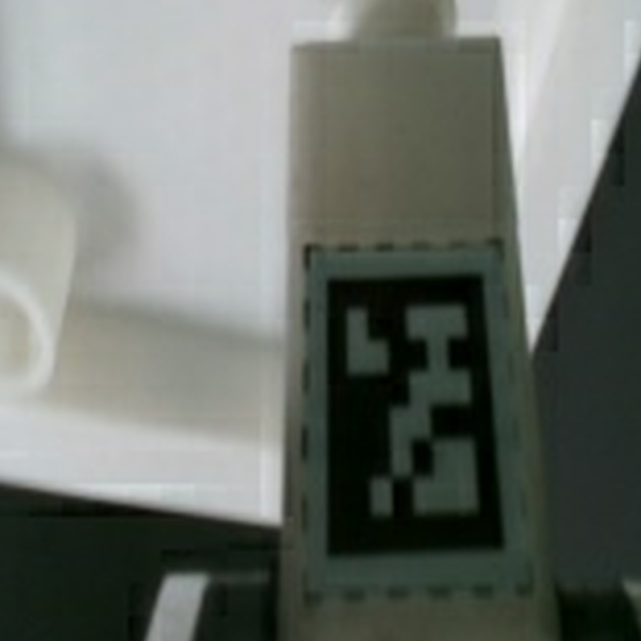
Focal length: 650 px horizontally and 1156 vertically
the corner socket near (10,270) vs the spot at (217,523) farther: the spot at (217,523)
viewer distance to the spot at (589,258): 0.239 m
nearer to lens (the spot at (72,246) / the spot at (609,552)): the spot at (72,246)
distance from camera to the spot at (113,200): 0.217 m
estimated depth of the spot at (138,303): 0.239 m
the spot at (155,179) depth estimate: 0.213 m
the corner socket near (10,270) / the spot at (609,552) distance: 0.298 m
